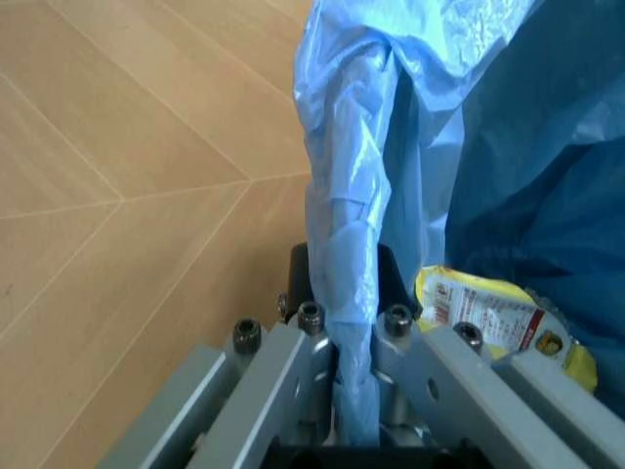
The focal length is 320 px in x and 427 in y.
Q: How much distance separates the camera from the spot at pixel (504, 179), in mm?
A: 181 millimetres.
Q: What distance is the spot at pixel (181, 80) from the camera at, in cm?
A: 57.6 centimetres.
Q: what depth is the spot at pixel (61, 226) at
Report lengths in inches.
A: 18.5 inches.
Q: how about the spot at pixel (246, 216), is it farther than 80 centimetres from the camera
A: No.
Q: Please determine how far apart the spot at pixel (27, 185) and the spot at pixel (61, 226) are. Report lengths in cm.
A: 8.7 centimetres.
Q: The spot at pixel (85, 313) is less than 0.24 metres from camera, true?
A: No.
